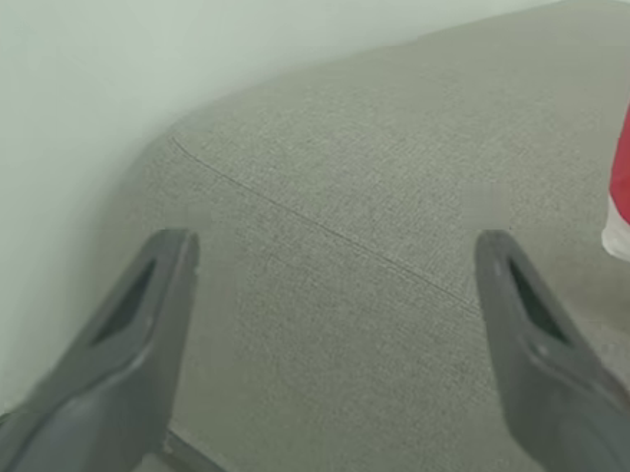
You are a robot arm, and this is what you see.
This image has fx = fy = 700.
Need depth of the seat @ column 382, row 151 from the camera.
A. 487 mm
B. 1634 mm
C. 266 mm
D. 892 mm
A
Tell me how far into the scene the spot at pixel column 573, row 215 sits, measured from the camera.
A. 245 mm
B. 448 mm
B
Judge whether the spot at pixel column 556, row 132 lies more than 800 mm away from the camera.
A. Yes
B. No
B
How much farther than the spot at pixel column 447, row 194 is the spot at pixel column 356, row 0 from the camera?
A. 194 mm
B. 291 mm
B
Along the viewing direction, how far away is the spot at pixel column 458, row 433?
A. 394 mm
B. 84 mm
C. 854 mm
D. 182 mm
A
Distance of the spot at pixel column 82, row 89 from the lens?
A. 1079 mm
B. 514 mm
B
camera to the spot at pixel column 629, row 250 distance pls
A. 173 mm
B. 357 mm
B
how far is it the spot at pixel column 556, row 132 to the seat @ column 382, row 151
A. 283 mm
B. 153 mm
B
